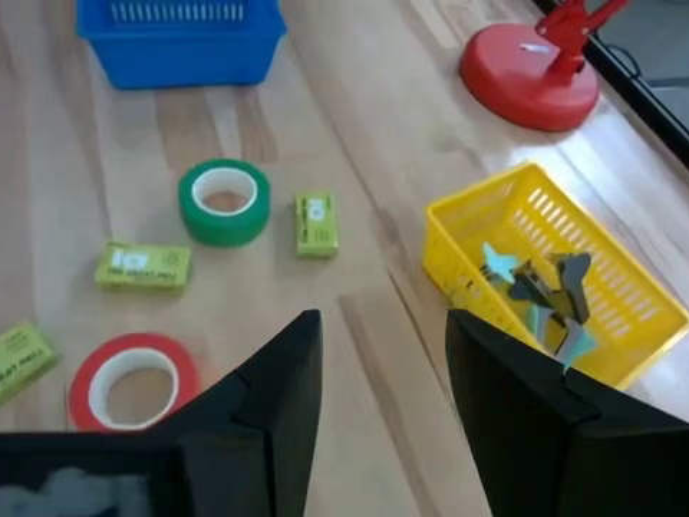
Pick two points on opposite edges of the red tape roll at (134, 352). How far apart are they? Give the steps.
True size ≈ 6.2 cm
Edges: (72, 382), (198, 382)
Apparent size = 198 − 72 = 126 px
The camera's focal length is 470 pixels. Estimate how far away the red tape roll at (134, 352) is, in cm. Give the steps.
Depth = focal length × true size / apparent size = 470 × 6.2 / 126 = 23.1 cm
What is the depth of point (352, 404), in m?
0.28
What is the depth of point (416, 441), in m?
0.28
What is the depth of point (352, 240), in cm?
34.8
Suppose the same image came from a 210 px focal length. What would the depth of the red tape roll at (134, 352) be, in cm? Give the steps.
Depth = focal length × true size / apparent size = 210 × 6.2 / 126 = 10.3 cm
